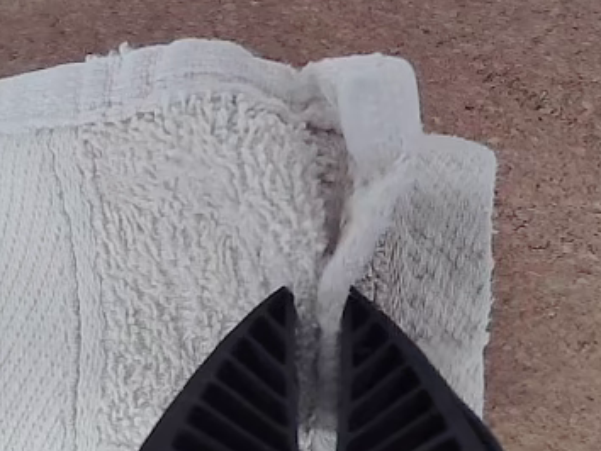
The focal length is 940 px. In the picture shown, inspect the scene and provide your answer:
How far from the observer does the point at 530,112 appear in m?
0.186

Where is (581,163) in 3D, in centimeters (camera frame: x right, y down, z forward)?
(5.7, -1.2, 18.3)

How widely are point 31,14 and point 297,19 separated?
6.1cm

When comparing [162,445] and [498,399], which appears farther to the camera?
[498,399]

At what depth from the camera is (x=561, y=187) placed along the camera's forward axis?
0.597 ft

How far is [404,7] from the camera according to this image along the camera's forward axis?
0.633 feet

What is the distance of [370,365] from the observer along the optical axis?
0.421 feet

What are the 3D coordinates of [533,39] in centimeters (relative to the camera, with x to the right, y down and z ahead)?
(4.9, -3.9, 18.9)

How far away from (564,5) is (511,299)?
0.212ft

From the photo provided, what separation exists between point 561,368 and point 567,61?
0.210ft

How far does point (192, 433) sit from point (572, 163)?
10.6 cm

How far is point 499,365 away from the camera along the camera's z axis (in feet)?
0.577

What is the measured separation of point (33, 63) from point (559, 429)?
135mm

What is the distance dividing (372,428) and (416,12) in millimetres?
104

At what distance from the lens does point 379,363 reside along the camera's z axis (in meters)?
0.128

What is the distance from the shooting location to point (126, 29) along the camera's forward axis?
19.7cm

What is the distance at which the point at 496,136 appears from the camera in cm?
18.5

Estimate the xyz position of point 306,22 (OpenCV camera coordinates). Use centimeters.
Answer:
(0.1, -4.3, 19.4)

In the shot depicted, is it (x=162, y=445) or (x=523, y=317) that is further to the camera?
(x=523, y=317)

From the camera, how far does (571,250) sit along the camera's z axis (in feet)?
0.588
